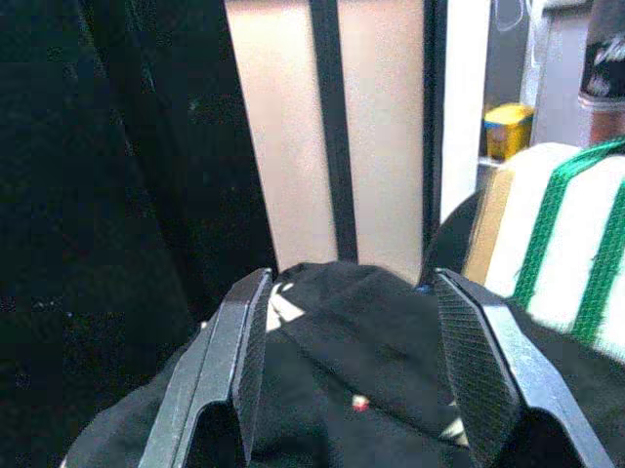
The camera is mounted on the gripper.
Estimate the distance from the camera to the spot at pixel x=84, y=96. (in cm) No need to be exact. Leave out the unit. 32
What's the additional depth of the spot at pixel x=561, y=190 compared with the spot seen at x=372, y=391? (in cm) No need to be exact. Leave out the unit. 7
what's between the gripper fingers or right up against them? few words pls dark, crumpled fabric
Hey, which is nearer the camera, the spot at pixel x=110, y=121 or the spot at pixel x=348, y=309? spot at pixel x=348, y=309
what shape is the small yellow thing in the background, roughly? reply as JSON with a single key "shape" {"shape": "box-like"}
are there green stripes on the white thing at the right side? Yes, the white thing on the right has green stripes.
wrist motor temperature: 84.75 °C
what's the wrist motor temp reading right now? The wrist motor temperature reads 84.75 °C.
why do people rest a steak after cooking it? Resting lets the juices settle back into the meat so fewer run out when it's cut.
